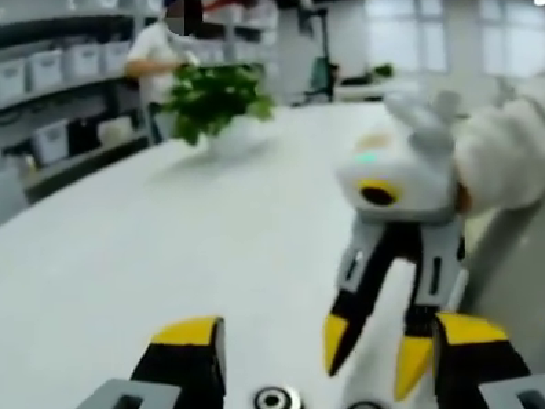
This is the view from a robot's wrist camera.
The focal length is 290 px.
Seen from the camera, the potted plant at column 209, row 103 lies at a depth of 30.4 inches.
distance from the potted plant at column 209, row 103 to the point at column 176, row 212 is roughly 13.7 inches
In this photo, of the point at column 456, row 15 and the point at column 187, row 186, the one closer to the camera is the point at column 187, row 186.
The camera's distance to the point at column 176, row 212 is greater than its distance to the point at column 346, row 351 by 15.3 inches.
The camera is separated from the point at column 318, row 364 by 9.2 inches.
